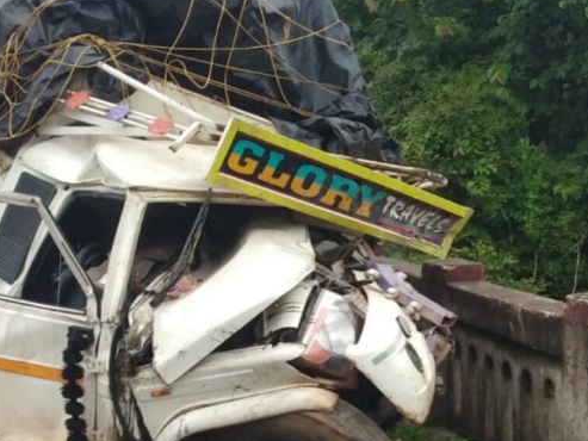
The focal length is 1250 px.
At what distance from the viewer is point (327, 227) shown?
21.6 ft

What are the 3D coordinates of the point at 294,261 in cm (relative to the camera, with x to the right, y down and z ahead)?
(0, 19, 582)

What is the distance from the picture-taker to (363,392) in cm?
625

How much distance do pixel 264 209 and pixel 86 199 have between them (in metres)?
0.92

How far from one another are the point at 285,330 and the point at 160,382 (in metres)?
0.62

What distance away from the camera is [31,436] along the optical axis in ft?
20.6

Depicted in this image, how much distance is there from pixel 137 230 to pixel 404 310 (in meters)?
1.34

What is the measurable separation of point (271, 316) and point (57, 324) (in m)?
1.11

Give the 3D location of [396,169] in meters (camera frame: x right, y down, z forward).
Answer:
(0.55, -0.27, 6.67)

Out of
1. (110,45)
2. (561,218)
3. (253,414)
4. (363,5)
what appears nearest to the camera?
(253,414)

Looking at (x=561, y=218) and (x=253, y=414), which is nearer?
(x=253, y=414)

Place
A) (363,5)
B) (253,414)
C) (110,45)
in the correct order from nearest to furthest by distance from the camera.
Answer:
(253,414), (110,45), (363,5)

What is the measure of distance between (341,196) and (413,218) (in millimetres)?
464

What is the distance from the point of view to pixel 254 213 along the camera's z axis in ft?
21.4

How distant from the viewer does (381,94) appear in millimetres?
11833

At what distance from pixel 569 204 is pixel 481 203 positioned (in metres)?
0.76

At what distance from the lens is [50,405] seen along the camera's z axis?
6146 millimetres

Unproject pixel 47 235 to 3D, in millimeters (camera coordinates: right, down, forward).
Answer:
(-1265, 76, 6413)

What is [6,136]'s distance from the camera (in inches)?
268

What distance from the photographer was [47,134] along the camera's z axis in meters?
6.76

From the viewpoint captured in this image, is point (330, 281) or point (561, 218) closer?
point (330, 281)

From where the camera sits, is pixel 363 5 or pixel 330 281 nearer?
pixel 330 281

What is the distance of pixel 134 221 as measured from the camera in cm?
594
